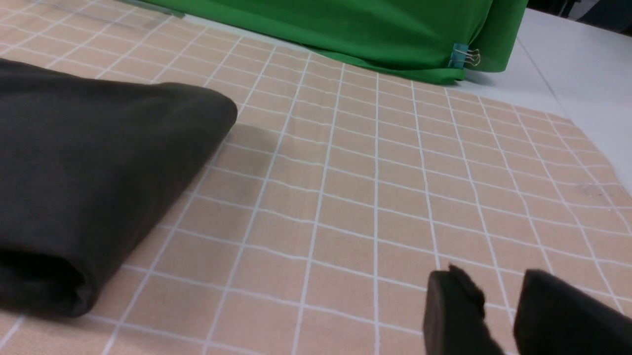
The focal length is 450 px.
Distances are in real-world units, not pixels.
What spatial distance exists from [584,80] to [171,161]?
2.393 ft

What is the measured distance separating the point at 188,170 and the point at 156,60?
0.781 feet

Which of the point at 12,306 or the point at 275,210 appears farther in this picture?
the point at 275,210

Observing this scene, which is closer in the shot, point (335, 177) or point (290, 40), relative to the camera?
point (335, 177)

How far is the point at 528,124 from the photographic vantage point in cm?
57.9

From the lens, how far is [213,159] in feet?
1.277

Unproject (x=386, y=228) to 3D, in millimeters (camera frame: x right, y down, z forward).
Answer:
(50, 35, 367)

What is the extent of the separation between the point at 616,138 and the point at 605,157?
2.73 inches

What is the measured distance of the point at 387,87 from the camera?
23.00 inches

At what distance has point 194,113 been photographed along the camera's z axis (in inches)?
13.96

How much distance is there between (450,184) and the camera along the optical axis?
0.431 meters

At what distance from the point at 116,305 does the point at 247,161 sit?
174 mm

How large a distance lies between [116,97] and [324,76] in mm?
290

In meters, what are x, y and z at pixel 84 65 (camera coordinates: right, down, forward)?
(-0.249, -0.125, 0.466)

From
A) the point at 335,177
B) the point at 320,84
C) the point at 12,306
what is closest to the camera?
the point at 12,306

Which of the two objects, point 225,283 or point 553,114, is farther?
point 553,114

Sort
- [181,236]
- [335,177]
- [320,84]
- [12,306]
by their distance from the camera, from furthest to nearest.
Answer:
[320,84]
[335,177]
[181,236]
[12,306]

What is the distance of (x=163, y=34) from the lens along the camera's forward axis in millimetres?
559

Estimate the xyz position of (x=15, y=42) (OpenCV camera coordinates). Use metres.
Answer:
(-0.327, -0.152, 0.472)

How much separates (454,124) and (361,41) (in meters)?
0.170

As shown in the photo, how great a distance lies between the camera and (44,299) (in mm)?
231

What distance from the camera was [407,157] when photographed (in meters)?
0.458

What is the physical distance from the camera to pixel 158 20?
59.3 cm
